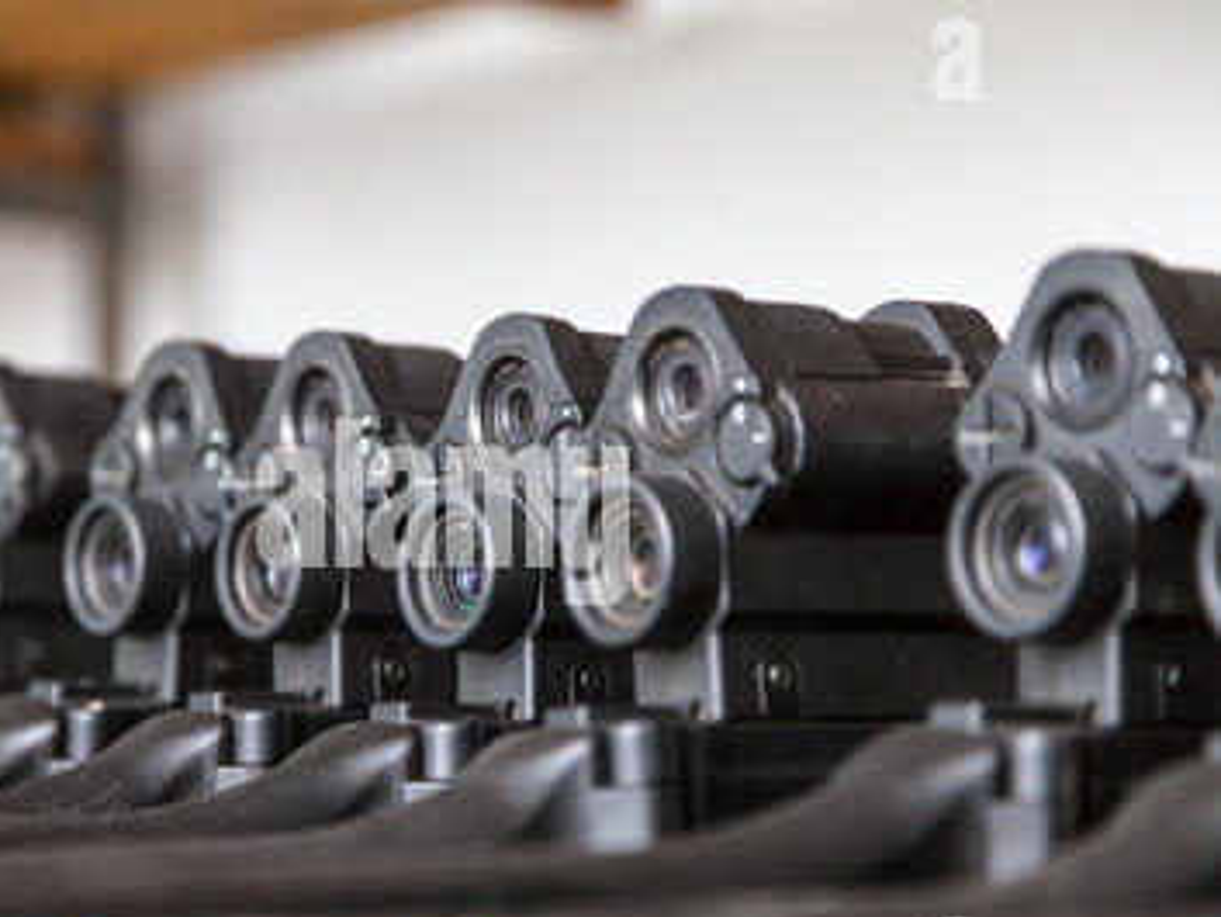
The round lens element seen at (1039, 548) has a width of 33 millimeters.
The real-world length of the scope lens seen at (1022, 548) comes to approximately 25 millimeters.
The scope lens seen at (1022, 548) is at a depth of 721 millimeters.
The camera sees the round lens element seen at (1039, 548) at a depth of 719 millimeters.
